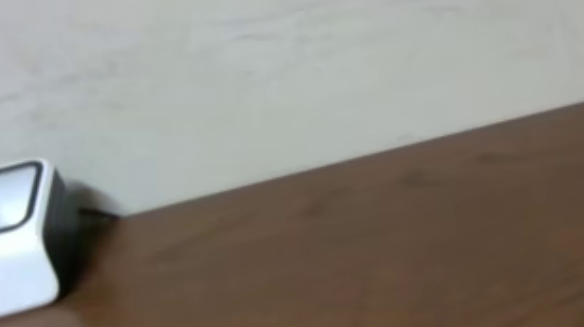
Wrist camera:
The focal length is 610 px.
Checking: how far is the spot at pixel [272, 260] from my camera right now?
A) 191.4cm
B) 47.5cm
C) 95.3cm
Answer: B) 47.5cm
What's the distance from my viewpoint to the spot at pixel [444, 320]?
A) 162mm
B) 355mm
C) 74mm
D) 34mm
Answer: B) 355mm
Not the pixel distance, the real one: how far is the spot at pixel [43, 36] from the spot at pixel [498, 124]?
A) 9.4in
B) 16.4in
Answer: B) 16.4in
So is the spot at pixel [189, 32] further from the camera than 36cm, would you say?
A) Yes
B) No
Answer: A) Yes
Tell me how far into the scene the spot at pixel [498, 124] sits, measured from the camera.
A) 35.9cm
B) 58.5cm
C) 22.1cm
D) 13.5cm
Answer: B) 58.5cm
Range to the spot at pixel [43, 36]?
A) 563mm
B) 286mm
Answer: A) 563mm
